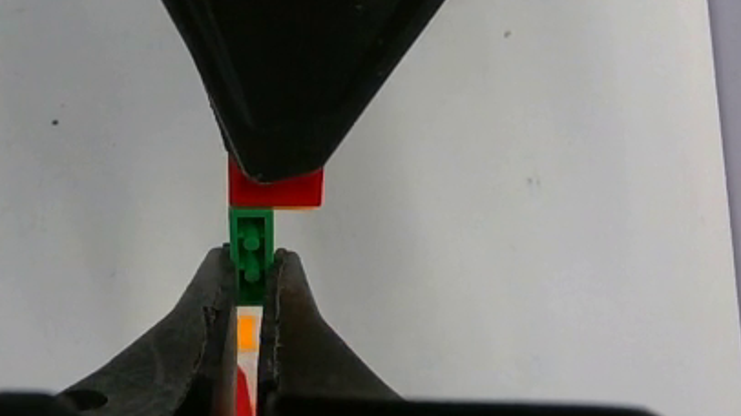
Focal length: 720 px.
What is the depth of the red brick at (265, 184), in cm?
12.1
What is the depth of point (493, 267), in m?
0.394
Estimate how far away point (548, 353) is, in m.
0.416
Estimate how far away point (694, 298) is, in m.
0.451
